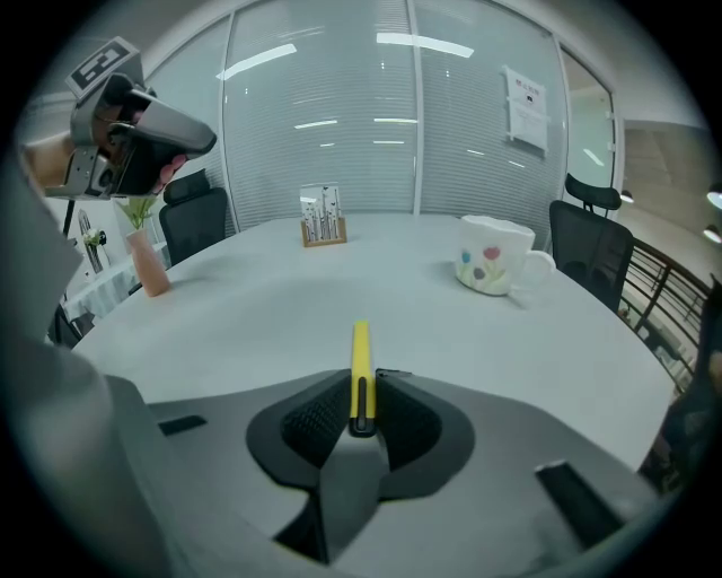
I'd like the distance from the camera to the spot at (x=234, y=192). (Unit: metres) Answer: 0.837m
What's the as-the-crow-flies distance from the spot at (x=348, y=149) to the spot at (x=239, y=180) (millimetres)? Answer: 671mm
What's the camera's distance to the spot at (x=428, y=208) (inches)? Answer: 33.4in
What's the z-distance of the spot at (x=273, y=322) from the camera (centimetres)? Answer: 16.9cm
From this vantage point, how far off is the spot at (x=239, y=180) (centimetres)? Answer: 79.9cm
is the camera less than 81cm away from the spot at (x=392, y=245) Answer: yes
